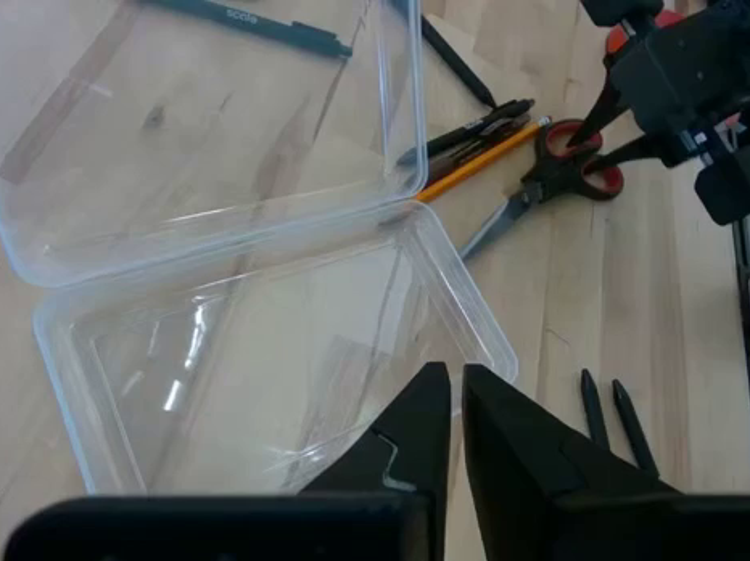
In a y-up frame laid over the photo, is the y component of the offset vector from the scissors at <559, 176> toward the dark pen at <313, 39> negative or positive?

Positive.

Treating the image as a 2D array with row 0 at the bottom, is the scissors at <559, 176> in a higher-numbered row than the dark pen at <313, 39>?

No.

To nest the scissors at <559, 176> onto the dark pen at <313, 39>, which horizontal direction must the scissors at <559, 176> move as the camera sees it: left or right?

Left.

